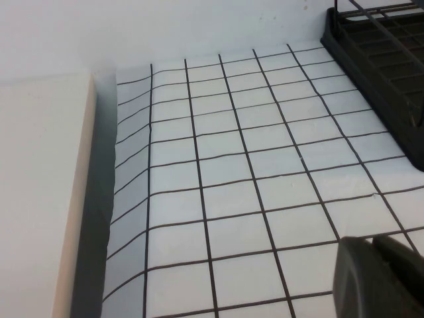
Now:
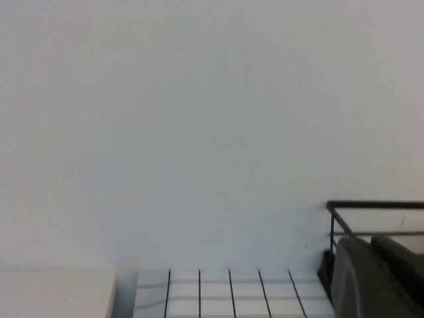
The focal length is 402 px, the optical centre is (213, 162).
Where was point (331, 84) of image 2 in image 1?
out of view
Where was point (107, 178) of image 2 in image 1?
out of view
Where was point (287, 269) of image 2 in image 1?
[286, 43]
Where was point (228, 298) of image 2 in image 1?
[221, 78]
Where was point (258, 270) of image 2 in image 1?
[252, 49]
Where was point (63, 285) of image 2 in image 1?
[34, 94]
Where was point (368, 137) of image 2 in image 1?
out of view
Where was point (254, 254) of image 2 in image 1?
[245, 29]
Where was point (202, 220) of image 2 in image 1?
out of view
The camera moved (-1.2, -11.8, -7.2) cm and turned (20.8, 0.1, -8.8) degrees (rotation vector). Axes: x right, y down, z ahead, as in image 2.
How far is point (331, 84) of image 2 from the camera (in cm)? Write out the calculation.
Match in image 1: out of view, so can't triangulate
Depth by eye ~ 56.8 cm
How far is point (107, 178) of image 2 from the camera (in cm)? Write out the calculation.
Match in image 1: out of view, so can't triangulate
Depth by eye ~ 60.2 cm
